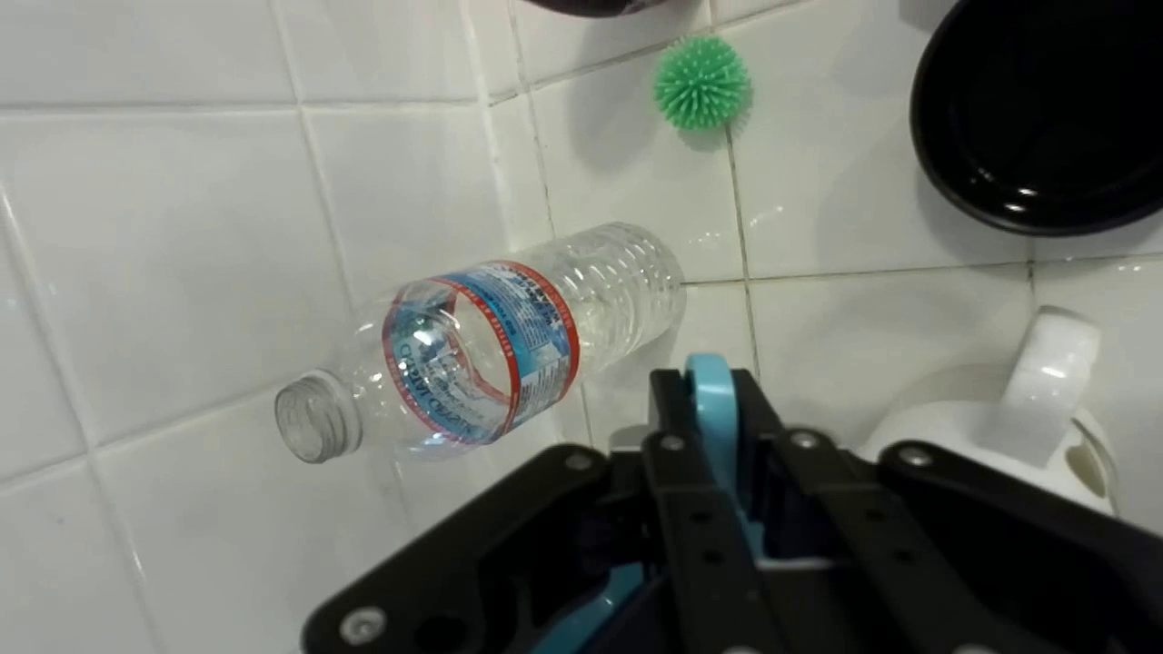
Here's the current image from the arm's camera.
Any idea how wide the green spiky ball at (700, 78) is?
a) 0.083 m
b) 0.039 m
c) 0.374 m
d) 0.176 m
Answer: b)
Depth check: which is nearer the camera, the green spiky ball at (700, 78) or the handle at (1028, 430)?
a) the green spiky ball
b) the handle
Answer: b)
How far is the black pot at (1036, 114) from where the picture was taken?
a) 0.104 m
b) 0.479 m
c) 0.224 m
d) 0.049 m
Answer: c)
